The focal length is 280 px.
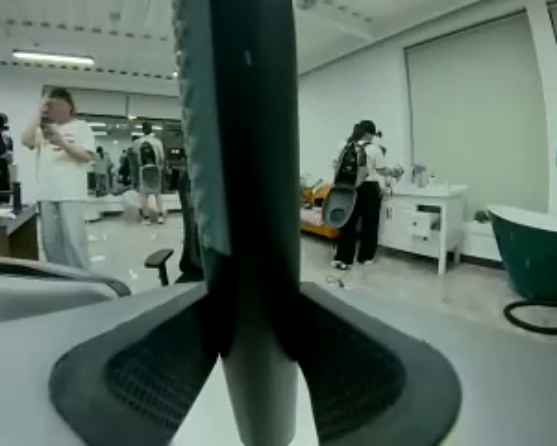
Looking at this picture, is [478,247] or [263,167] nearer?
[263,167]

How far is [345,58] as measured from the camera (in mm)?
3755

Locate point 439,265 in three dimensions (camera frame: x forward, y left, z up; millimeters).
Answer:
(2633, -1561, -468)

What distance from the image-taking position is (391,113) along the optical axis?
3.373 m

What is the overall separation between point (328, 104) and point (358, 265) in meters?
2.648

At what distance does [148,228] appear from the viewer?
176.48 inches

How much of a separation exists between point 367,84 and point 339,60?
28.32 inches

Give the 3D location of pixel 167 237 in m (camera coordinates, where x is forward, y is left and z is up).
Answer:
(3.994, 1.612, -0.260)

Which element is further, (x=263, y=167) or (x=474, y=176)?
(x=474, y=176)

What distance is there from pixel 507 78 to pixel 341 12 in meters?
1.999

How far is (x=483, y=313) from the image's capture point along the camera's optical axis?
6.039ft

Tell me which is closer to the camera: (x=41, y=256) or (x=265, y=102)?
(x=265, y=102)

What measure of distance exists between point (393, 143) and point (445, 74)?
1.076 m

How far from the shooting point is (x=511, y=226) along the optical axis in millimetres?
1829

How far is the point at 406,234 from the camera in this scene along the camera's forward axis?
287.6 cm

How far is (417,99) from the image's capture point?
3.080 metres

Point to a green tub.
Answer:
(550, 252)

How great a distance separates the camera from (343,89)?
12.855ft
